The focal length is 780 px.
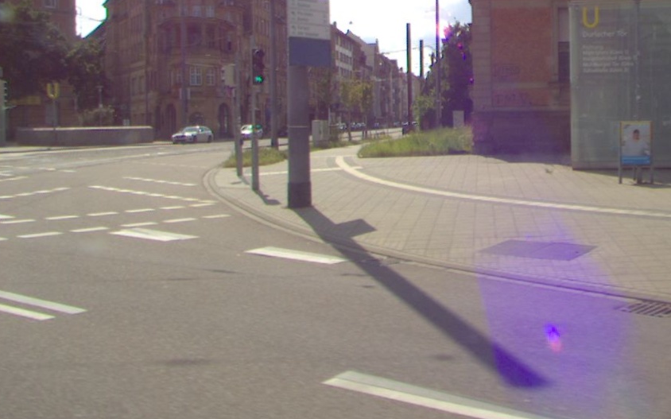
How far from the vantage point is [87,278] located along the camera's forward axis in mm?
8634

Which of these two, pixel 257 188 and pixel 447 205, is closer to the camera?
pixel 447 205

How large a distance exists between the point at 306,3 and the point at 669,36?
31.4 ft

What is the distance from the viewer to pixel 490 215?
39.8ft

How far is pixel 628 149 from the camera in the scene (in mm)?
15507

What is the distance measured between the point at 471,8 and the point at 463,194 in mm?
14355

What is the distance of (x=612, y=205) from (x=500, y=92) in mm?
15955

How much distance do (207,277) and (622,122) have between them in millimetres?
10185

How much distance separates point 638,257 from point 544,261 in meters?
1.06

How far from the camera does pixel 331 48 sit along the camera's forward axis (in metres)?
15.0

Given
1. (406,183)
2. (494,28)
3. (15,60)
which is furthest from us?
(15,60)

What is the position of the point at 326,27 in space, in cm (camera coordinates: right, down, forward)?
(-15, -331, 1483)

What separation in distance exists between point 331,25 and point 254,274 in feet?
24.6

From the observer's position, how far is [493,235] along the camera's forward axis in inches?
412

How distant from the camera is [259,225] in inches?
504

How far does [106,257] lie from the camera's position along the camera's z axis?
9.83 meters

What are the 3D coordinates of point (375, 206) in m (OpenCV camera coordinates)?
(0.75, -0.05, 14.23)

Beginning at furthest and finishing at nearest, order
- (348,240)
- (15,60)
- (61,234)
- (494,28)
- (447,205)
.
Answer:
(15,60)
(494,28)
(447,205)
(61,234)
(348,240)

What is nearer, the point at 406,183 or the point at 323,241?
the point at 323,241

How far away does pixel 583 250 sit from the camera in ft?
30.2

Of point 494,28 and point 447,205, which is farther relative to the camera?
point 494,28

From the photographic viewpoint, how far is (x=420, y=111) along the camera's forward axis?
76.6 metres

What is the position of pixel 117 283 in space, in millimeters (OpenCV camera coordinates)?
(-2083, 674, 8333)
